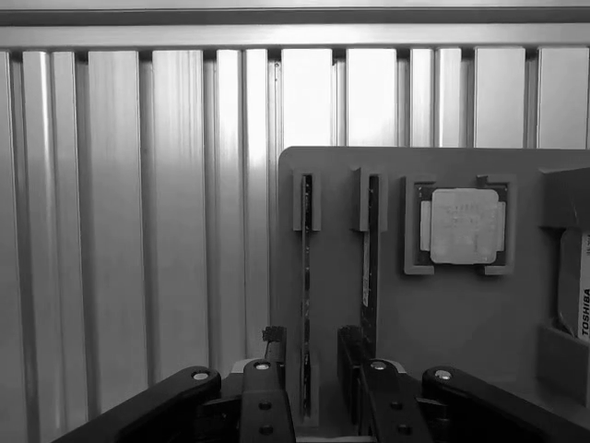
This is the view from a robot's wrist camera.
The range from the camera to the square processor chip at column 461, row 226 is 206 mm.
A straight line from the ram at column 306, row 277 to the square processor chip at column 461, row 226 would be 93 mm long.
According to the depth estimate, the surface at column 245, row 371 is 104 mm from the camera.
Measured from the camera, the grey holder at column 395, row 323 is 221 mm away.
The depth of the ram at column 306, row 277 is 210 mm.
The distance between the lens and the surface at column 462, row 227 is 206 mm.
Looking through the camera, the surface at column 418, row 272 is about 209 mm away.
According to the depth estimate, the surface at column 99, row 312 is 230 mm from the camera.
